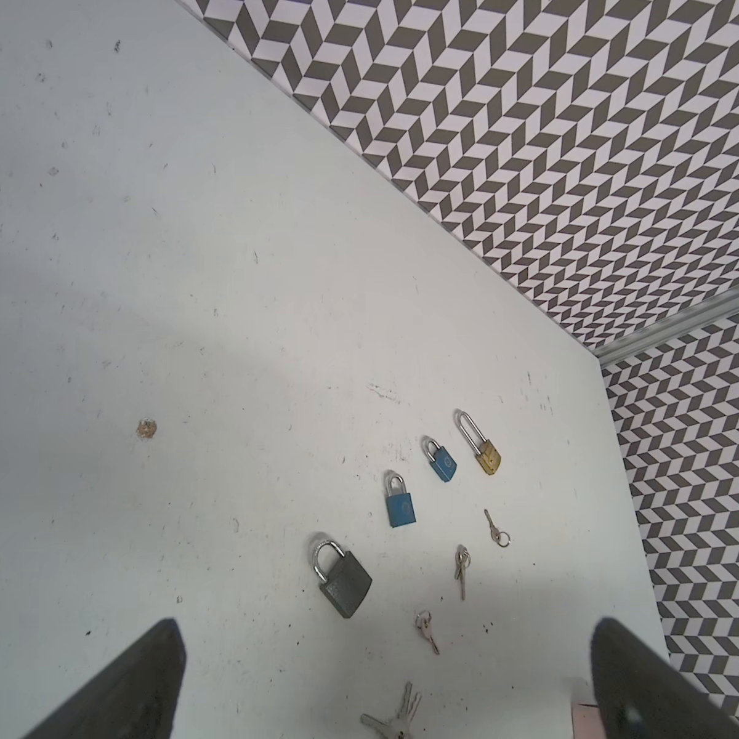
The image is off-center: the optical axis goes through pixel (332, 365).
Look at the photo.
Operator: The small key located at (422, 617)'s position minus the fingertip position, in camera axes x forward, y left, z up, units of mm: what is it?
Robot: (243, -34, -110)
